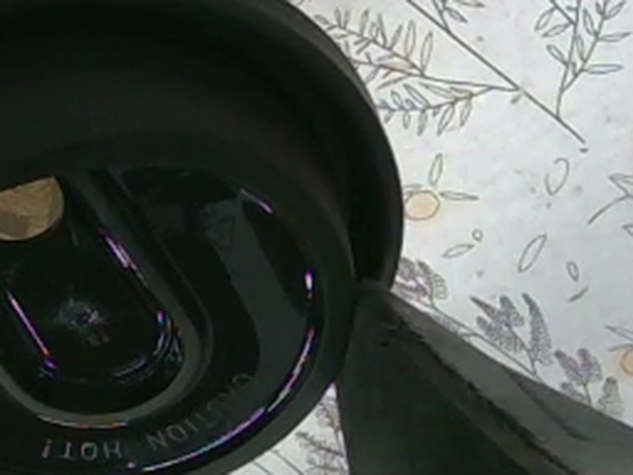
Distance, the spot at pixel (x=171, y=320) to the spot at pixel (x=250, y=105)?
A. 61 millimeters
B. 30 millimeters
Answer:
B
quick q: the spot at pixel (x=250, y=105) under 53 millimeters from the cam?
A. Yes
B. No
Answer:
B
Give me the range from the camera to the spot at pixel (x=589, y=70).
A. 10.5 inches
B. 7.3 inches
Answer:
A
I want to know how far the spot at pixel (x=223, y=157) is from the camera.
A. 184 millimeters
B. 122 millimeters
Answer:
B
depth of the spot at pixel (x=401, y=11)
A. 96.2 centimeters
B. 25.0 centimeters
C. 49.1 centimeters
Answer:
B
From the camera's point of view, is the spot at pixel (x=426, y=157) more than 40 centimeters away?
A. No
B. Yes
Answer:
A
